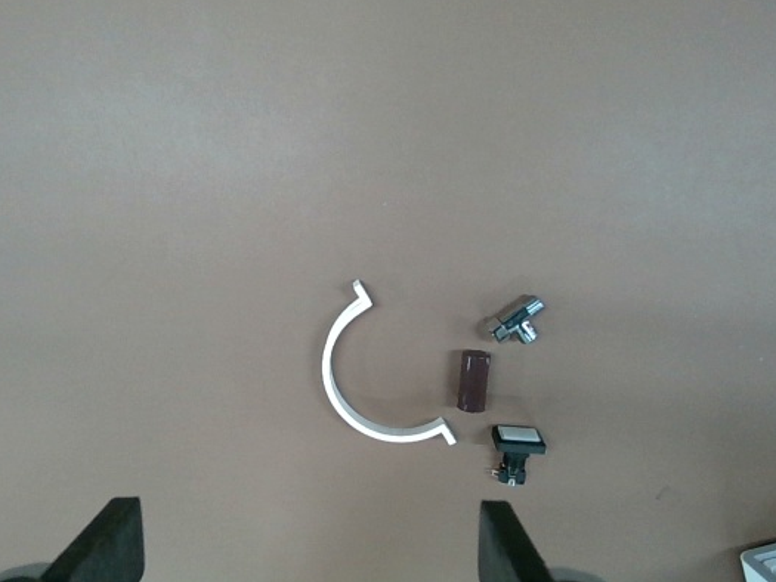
### Would you need to slide right to line up with the white curved clip @ (362, 303)?
Yes.

### find the forward offset of the white curved clip @ (362, 303) from the fingertips along the gripper's pointing direction
Approx. 424 millimetres.

